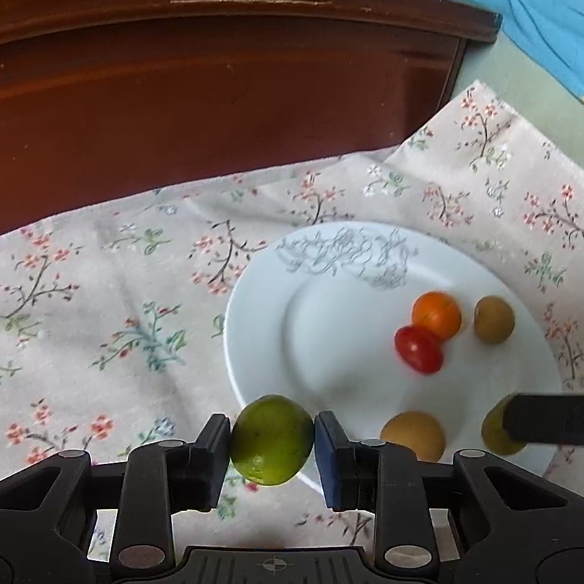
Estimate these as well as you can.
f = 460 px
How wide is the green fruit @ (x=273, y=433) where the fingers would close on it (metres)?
0.03
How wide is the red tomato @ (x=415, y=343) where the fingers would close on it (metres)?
0.02
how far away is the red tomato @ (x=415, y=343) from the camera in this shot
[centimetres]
23
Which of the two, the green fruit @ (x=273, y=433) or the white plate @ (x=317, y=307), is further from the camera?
white plate
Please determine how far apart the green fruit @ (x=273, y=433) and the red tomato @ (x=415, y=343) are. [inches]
5
